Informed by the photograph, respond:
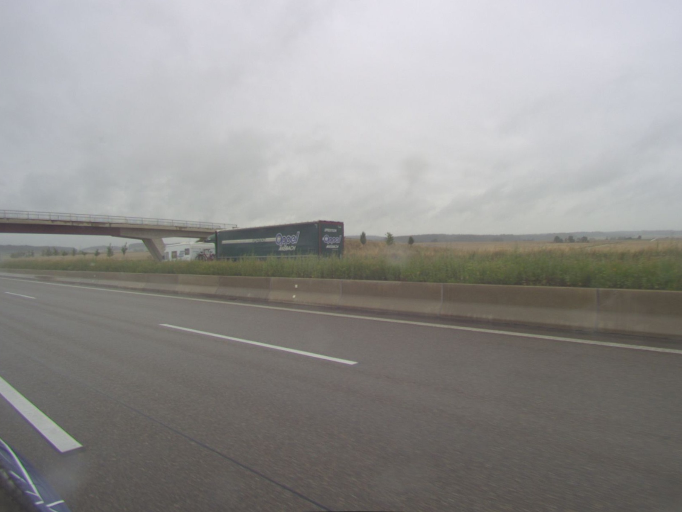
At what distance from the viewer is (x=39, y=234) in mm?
61758

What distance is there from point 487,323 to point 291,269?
7.70 meters

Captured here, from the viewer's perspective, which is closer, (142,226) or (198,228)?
(142,226)

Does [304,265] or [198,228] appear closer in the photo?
[304,265]

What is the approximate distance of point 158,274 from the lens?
890 inches

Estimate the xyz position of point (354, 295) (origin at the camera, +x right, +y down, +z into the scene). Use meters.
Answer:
(0.39, 1.15, 12.63)

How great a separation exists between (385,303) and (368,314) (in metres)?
0.61

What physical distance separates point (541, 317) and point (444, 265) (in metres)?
2.96

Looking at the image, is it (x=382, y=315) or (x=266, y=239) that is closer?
(x=382, y=315)

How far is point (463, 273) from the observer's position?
1081cm

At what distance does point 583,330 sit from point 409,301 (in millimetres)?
4234

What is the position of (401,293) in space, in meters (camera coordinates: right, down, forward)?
(1.65, 1.00, 11.51)

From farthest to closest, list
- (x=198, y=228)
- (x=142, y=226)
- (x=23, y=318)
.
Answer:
(x=198, y=228) → (x=142, y=226) → (x=23, y=318)

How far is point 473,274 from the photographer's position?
427 inches

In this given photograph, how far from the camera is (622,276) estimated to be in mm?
8350

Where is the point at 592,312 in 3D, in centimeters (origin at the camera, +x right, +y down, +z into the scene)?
(501, 110, 827)

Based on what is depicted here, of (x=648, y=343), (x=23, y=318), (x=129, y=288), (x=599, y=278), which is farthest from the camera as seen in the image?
(x=129, y=288)

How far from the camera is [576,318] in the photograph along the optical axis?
8396 millimetres

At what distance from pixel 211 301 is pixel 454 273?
911cm

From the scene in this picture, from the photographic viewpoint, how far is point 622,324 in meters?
7.81

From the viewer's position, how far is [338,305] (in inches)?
504

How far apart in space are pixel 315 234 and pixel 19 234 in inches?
2030

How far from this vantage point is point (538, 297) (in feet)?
29.7
